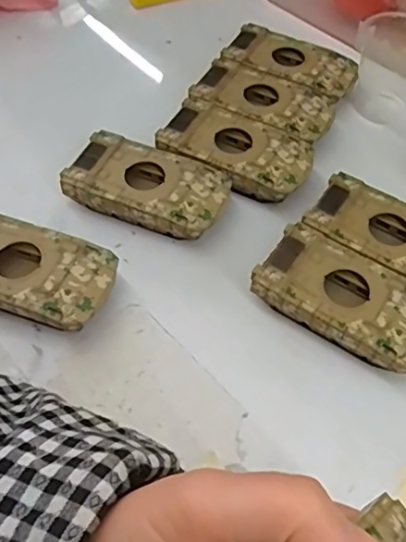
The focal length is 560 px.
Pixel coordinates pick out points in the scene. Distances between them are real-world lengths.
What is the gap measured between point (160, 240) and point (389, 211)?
139 millimetres

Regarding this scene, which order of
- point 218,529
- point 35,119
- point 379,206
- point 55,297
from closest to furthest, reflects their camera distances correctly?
point 218,529, point 55,297, point 379,206, point 35,119

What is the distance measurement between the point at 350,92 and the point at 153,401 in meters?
0.27

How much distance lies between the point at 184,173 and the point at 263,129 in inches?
2.58

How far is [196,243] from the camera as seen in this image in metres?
0.34

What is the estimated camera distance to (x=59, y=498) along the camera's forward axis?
6.47 inches

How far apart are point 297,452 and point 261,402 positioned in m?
0.03

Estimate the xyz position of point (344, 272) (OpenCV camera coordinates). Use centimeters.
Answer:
(7.8, 0.1, 30.4)

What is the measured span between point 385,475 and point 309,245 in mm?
124

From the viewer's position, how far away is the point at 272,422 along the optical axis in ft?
0.92

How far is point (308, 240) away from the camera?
31.2 centimetres

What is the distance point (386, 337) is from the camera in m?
0.28

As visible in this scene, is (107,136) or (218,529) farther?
(107,136)

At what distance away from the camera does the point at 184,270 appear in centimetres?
33.4

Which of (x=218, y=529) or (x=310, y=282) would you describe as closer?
(x=218, y=529)

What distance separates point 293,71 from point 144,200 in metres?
0.16

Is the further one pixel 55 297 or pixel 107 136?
pixel 107 136

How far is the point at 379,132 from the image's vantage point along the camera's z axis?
40.3cm

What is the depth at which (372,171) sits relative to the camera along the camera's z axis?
0.39 meters

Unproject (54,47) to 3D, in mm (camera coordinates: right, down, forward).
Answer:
(-129, -193, 485)

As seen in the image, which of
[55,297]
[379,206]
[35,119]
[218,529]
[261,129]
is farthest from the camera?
[35,119]

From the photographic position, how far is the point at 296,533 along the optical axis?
14.7 centimetres

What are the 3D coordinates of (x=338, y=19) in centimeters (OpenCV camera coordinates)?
(11.9, -21.9, 48.1)
